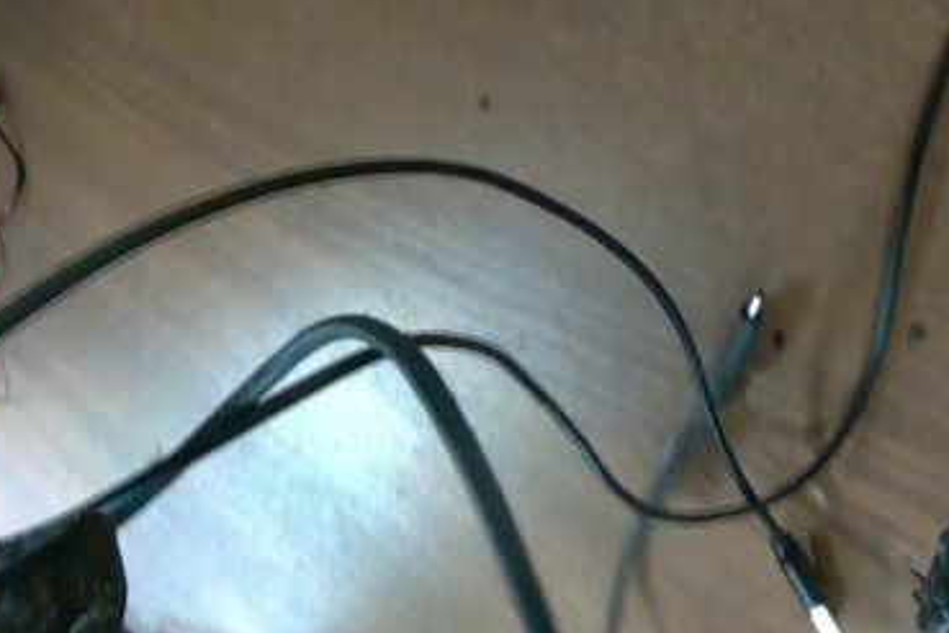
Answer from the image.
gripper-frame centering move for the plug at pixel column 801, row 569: 8.1 centimetres to the right, 12.1 centimetres down.
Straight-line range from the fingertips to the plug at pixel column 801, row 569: 18.9 centimetres.
